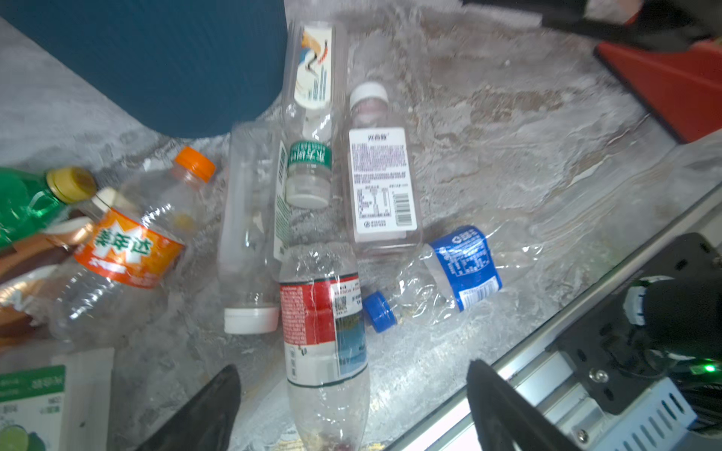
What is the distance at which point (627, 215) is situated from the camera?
10.79 inches

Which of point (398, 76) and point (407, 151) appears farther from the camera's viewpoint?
point (398, 76)

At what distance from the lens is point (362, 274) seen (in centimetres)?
24.7

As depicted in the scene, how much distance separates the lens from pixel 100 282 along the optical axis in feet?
0.591

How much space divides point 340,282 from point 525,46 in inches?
14.55

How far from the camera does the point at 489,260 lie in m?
0.209

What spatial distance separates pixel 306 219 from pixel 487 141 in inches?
8.63

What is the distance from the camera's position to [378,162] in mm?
229

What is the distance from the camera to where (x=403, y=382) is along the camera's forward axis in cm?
22.8

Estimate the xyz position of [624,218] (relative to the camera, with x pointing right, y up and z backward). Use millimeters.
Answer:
(293, 15, -273)

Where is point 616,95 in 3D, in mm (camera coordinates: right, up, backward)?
(321, 158, -309)

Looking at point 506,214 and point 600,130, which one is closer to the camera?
point 506,214

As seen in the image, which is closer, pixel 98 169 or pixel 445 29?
pixel 98 169

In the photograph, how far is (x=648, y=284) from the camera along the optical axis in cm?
24.0

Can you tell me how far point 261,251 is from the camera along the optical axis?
184 mm

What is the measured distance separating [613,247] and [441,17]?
1.054 ft

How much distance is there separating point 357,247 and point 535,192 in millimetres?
207

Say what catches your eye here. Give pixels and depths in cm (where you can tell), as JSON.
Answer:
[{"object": "flat clear bottle", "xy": [250, 234]}, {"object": "marble tabletop", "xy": [508, 156], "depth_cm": 28.3}, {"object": "crushed blue-labelled bottle", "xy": [461, 269], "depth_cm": 21.1}, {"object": "bin", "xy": [156, 58], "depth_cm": 17.9}, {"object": "clear red-labelled bottle", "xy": [324, 324]}]
